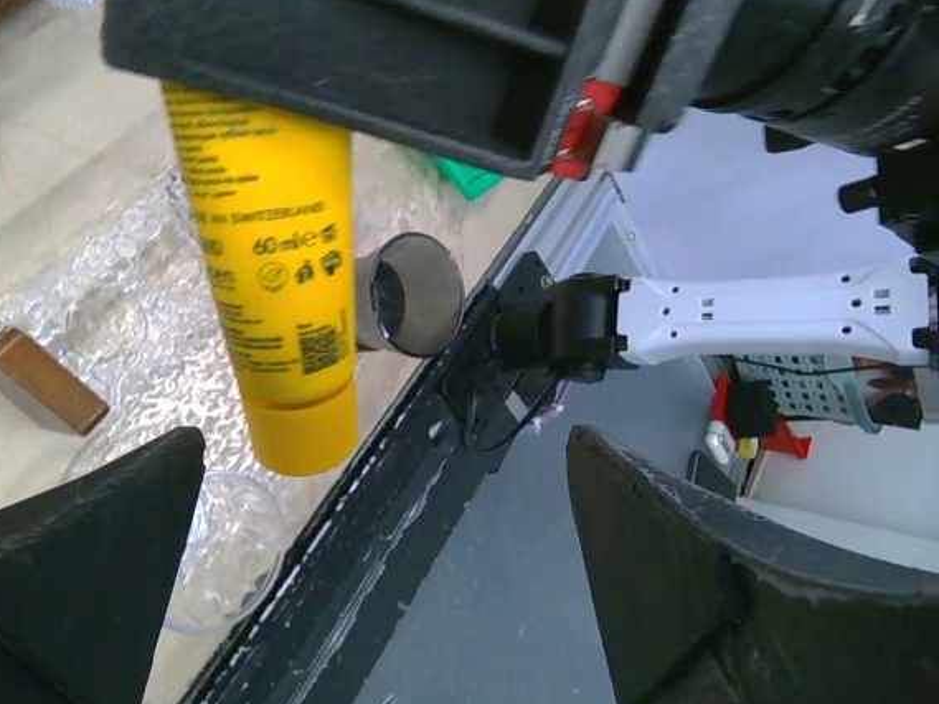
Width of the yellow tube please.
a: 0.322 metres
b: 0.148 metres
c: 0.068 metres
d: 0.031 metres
d
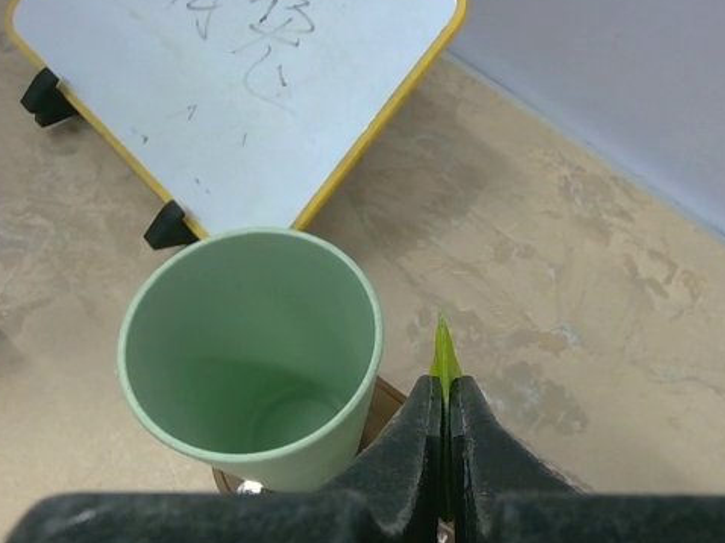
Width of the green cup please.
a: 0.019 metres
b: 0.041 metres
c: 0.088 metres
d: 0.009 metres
c
